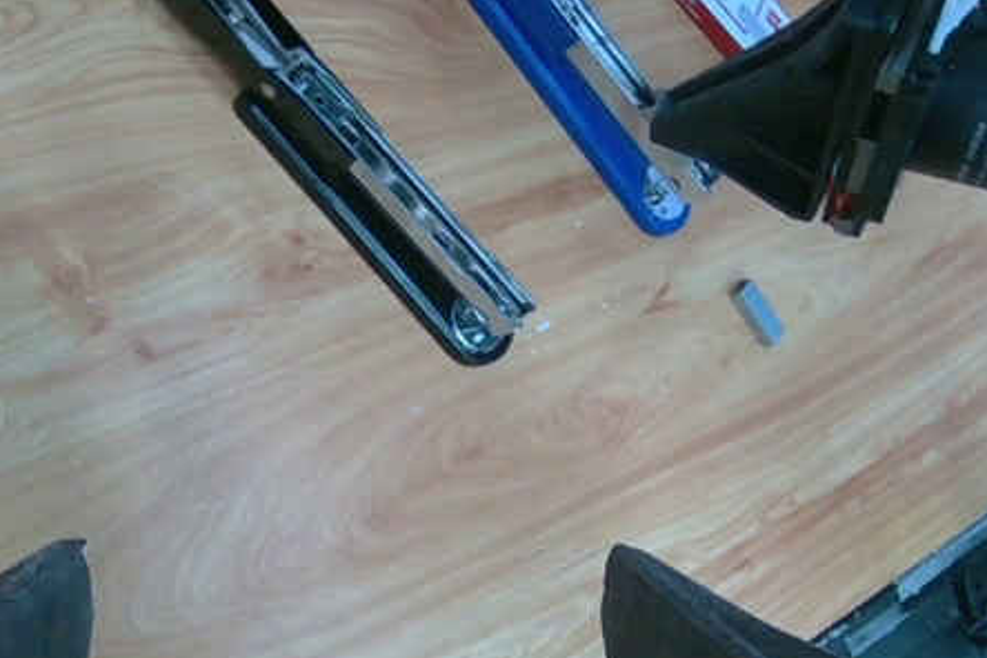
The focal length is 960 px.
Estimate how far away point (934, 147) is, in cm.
33.2
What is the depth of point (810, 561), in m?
0.520
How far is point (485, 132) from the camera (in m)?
0.429
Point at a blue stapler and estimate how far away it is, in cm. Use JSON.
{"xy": [534, 10], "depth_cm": 41.7}
